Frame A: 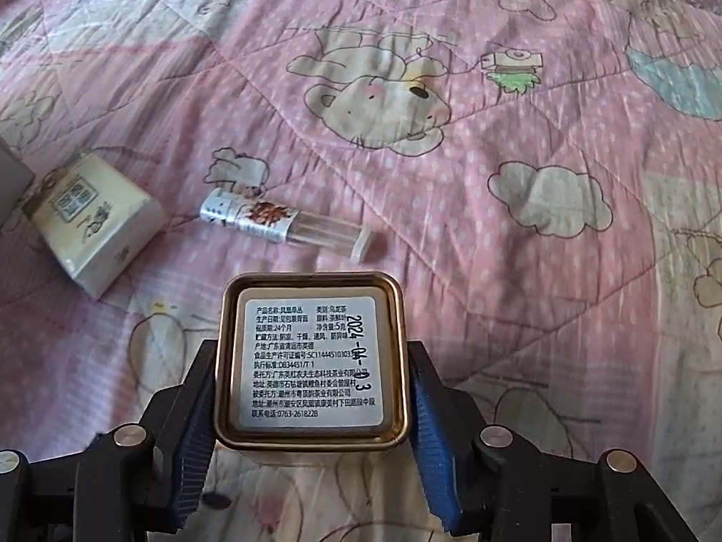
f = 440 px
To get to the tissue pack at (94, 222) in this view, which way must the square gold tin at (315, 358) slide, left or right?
Left.
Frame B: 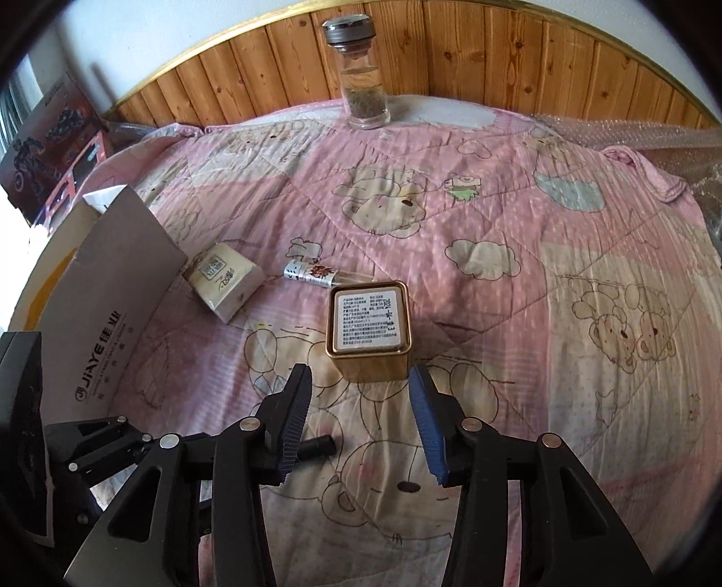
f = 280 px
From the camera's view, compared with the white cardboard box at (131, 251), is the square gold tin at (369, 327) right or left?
Right.
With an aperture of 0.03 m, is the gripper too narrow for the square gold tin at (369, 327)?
Yes.
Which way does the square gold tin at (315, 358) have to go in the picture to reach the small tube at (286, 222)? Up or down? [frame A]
Up.
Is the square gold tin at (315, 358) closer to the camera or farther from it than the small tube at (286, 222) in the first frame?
Closer.
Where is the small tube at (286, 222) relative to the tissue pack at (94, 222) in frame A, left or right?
Right.
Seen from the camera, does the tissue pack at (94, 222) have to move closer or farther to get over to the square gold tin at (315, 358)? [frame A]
Closer.
